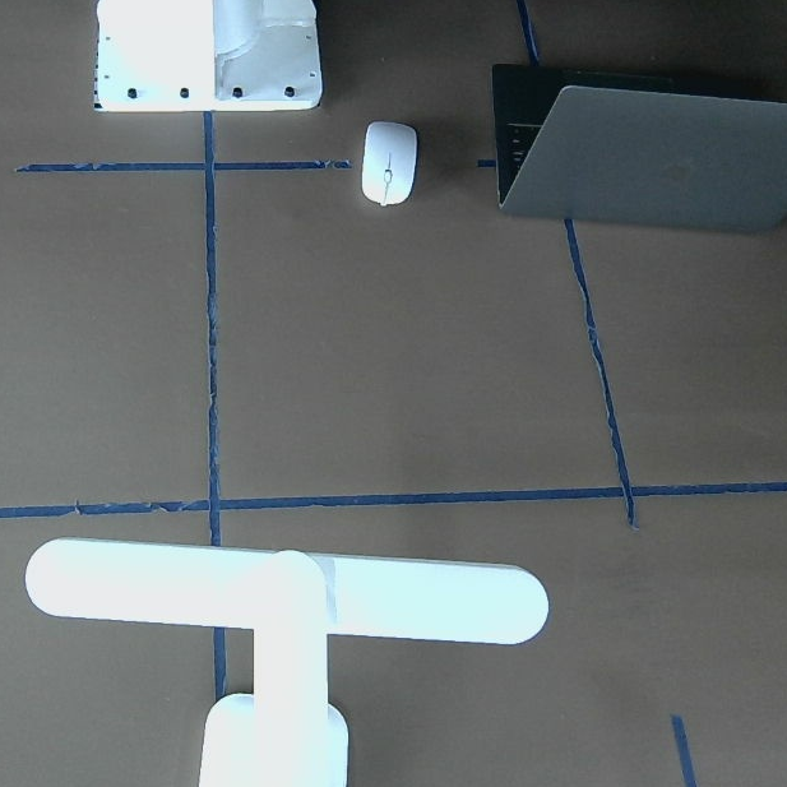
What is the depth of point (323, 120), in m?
1.028
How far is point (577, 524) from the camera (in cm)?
84.4
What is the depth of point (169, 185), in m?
0.982
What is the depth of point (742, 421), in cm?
89.4
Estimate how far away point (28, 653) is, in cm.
77.6
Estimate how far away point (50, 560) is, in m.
0.462
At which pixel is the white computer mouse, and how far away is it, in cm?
(388, 176), 97.3 cm
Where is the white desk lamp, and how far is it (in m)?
(274, 760), 0.425 m
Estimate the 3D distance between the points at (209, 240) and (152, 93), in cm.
20.3
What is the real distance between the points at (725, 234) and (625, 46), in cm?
29.5
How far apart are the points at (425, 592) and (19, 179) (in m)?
0.716
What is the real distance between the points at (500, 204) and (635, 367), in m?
0.231
